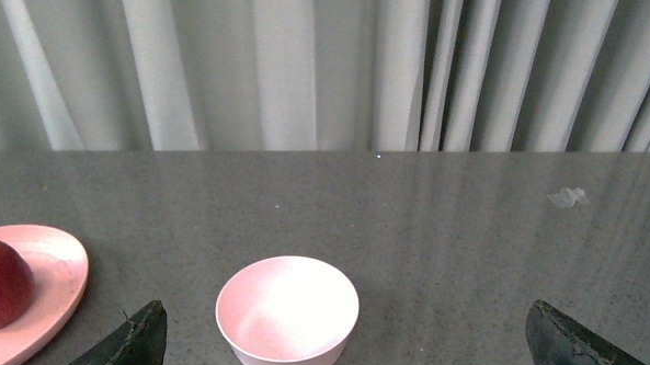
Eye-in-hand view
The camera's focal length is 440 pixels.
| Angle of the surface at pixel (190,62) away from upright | 2° |
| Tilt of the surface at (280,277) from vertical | 28° |
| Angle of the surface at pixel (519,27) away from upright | 6° |
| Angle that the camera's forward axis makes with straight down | 61° |
